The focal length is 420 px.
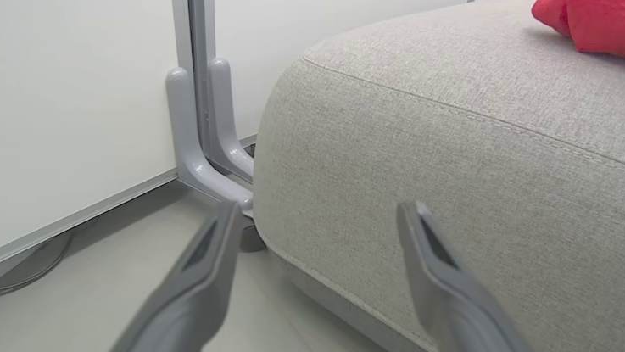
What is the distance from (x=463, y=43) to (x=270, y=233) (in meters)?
0.286

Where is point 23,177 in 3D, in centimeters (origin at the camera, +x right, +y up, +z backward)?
(-35.0, -0.2, -50.8)

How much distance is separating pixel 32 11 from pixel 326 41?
12.56 inches

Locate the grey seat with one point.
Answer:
(594,229)

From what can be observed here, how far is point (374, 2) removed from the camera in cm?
96.6

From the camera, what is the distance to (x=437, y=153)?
12.22 inches

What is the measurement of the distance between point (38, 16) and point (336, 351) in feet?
1.689

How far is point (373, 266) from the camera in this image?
0.383m

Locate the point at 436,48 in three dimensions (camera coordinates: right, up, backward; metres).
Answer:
(0.112, 0.115, -0.369)

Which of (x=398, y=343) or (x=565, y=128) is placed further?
(x=398, y=343)

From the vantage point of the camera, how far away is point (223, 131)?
73.7 centimetres

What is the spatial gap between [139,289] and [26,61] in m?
0.314

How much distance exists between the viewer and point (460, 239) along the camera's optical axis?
31.0cm

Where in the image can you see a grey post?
[195,60]

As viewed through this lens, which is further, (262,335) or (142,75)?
(142,75)

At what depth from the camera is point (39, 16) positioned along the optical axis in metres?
0.460

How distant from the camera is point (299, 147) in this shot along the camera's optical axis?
399 millimetres

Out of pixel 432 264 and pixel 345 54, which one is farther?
pixel 345 54

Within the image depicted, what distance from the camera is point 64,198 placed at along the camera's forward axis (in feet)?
1.838
